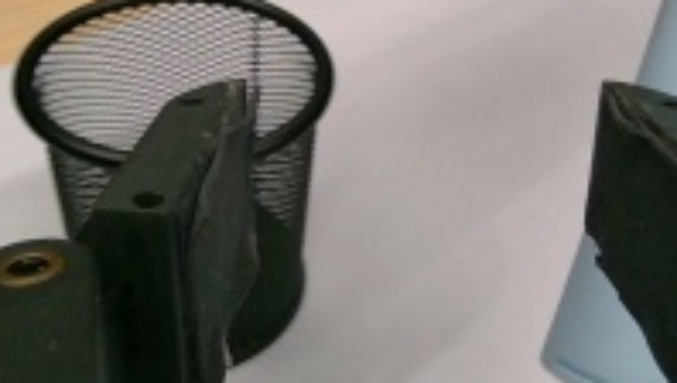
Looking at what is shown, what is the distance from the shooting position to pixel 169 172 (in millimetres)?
83

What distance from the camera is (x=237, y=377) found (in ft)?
0.842

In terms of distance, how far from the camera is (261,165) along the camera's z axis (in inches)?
7.91

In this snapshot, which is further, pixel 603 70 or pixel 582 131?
pixel 603 70

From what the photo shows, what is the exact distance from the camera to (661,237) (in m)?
0.088

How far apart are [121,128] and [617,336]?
0.181 metres

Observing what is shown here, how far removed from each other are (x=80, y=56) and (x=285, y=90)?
0.215ft

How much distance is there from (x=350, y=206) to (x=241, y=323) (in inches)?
3.37

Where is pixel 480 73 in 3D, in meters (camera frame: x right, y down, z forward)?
(0.077, -0.064, 0.393)

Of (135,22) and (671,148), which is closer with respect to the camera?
(671,148)

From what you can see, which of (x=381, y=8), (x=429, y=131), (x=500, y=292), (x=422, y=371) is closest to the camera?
(x=422, y=371)

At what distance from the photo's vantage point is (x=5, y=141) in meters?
0.329

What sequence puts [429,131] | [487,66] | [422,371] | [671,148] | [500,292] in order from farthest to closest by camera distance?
[487,66] > [429,131] > [500,292] > [422,371] > [671,148]

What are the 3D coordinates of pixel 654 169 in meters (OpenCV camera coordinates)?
(0.039, -0.003, 0.089)

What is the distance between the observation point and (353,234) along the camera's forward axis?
30.6cm

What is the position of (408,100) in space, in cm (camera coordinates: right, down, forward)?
(3.6, -4.6, 37.1)

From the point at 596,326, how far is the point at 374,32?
11.69 inches

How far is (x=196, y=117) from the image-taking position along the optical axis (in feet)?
0.314

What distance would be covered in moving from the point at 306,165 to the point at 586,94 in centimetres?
22.0

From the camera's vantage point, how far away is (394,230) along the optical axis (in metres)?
0.308

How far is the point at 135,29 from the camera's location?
24.6cm

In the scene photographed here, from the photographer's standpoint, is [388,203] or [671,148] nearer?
[671,148]

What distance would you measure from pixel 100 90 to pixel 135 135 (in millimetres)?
25
